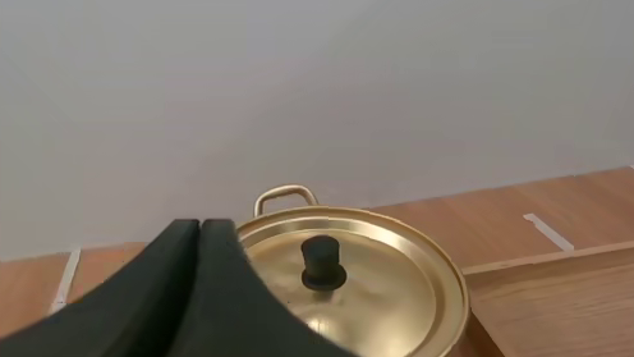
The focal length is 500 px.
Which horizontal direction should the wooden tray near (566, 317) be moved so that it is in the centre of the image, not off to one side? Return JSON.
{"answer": "left"}
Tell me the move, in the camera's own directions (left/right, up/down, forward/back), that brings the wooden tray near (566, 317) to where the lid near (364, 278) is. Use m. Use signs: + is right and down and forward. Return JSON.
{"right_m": -0.150, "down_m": -0.041, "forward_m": -0.037}
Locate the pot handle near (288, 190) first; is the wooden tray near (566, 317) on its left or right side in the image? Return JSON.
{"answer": "right"}
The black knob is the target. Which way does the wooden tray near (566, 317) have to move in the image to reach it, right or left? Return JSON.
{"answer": "left"}
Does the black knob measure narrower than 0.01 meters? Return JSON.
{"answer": false}
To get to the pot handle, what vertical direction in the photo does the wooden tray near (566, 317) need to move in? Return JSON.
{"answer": "up"}
